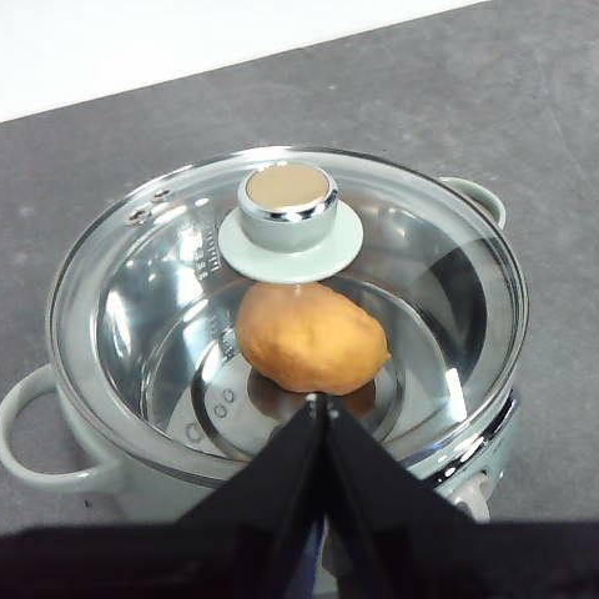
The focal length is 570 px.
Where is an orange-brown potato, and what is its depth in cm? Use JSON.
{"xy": [306, 337], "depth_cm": 31.8}
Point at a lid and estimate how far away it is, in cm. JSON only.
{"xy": [154, 333], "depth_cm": 33.9}
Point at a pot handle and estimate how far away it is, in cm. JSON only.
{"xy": [483, 196], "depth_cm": 37.1}
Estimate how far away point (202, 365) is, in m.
0.372
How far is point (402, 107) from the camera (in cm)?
68.8
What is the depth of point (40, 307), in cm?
48.0
